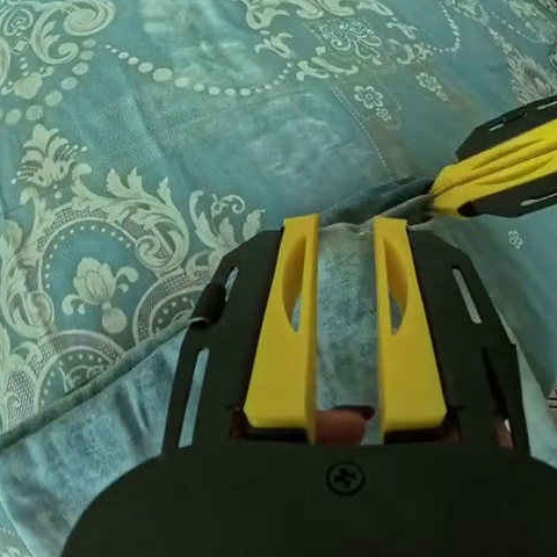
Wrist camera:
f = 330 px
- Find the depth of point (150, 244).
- 31.7 centimetres.
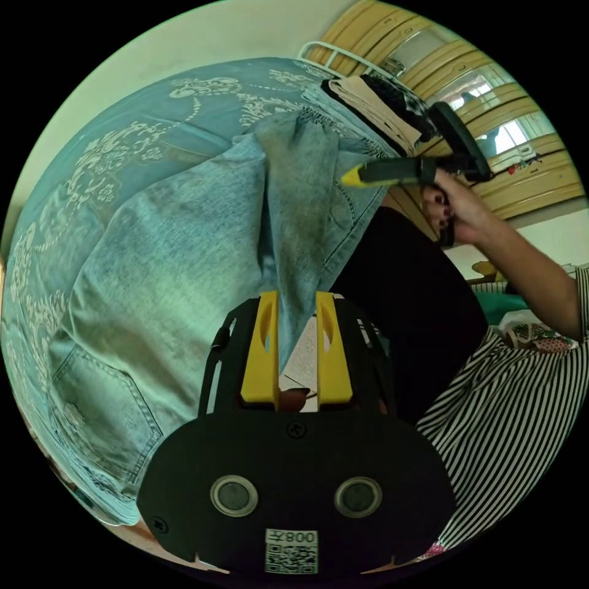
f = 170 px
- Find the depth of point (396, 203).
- 152.1 centimetres.
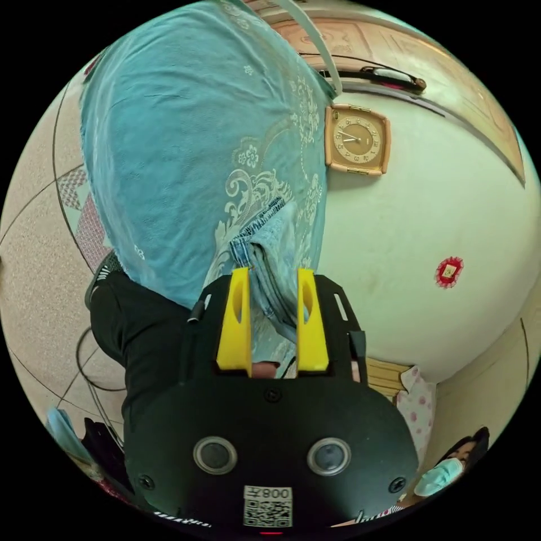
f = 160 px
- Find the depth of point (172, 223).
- 19.4 centimetres.
